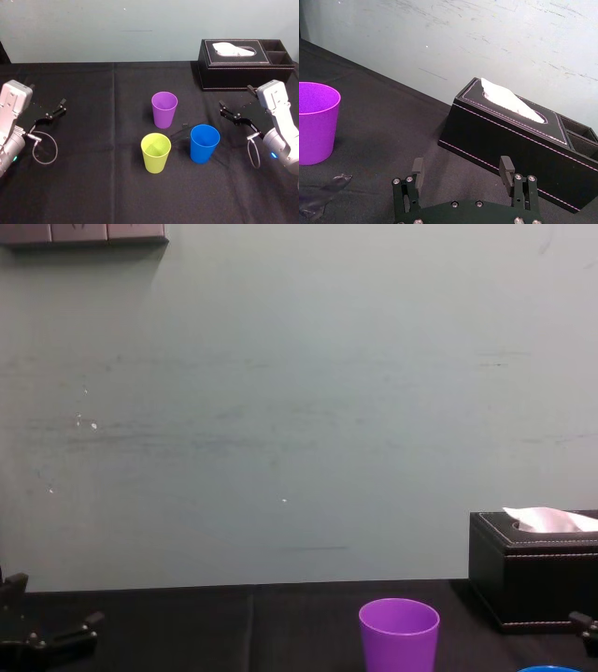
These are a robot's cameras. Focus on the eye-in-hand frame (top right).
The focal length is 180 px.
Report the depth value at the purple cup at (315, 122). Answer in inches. 7.1 in.
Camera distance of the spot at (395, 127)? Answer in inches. 12.5 in.
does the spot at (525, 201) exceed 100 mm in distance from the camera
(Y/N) Y.
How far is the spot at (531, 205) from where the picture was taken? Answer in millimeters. 134 mm.
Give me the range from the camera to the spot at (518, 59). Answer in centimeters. 57.9 cm.
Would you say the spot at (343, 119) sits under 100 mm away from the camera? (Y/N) N.
